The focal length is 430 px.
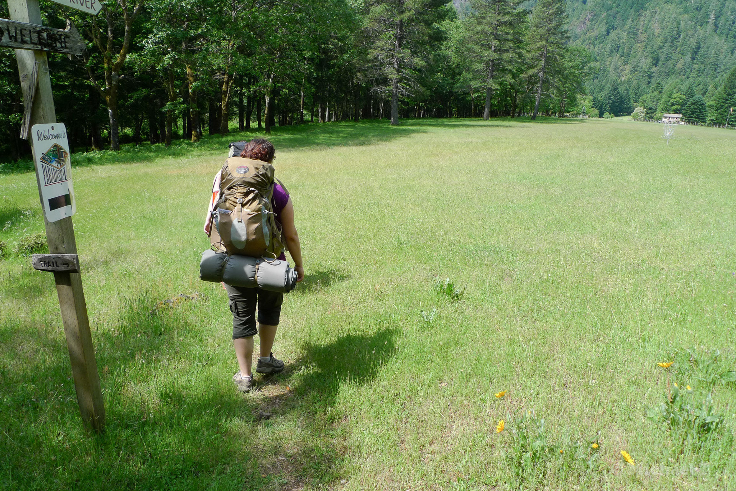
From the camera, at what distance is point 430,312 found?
5.06m

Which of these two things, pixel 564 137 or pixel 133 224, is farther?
pixel 564 137

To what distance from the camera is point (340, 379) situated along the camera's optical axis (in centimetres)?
392

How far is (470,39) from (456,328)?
192 ft

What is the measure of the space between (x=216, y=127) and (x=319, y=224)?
37.9m

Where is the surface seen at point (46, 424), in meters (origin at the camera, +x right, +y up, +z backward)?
(-2.41, -1.34, -3.21)

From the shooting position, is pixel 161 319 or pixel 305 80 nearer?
pixel 161 319

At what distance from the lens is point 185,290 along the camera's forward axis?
19.8 ft

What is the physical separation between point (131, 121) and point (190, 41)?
677 inches

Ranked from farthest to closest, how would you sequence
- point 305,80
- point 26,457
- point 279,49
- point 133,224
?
point 305,80, point 279,49, point 133,224, point 26,457

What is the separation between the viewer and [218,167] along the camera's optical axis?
1845 cm

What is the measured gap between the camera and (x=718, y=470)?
9.17 feet

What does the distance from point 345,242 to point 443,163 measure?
1117 centimetres

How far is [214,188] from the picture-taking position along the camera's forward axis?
3648mm

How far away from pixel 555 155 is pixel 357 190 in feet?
40.7

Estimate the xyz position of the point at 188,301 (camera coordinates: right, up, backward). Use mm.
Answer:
(-2325, -723, -5531)

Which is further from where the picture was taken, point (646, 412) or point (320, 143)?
point (320, 143)

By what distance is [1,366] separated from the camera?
4.05m

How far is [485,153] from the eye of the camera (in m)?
21.5

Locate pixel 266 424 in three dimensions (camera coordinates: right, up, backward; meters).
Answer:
(-0.82, -1.45, -3.47)

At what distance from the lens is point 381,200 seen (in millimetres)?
11320

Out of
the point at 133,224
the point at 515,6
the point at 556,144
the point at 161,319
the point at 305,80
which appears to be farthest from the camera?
the point at 515,6

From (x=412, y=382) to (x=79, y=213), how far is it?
33.7 feet
